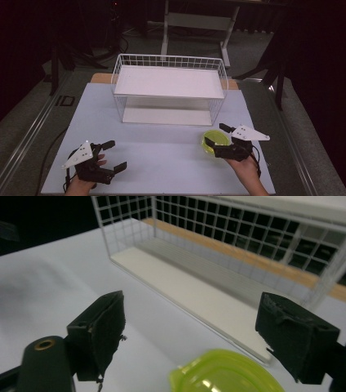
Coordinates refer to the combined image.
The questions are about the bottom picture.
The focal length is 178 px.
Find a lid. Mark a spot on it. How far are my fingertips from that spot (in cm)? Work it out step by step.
Where the fingertips would meet: pixel (186, 304), depth ≈ 11.2 cm
Lid: pixel (224, 371), depth ≈ 23.0 cm
Forward = object depth - fingertip depth = 23.0 - 11.2 = 11.8 cm
Right of the fingertips ≈ 5.9 cm
Down from the fingertips ≈ 9.4 cm
Straight-line distance = sqrt(forward^2 + right^2 + down^2) = sqrt(11.8^2 + 5.9^2 + 9.4^2) = 16.2 cm
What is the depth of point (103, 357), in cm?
7.0
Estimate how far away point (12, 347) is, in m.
0.261
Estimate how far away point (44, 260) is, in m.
0.444
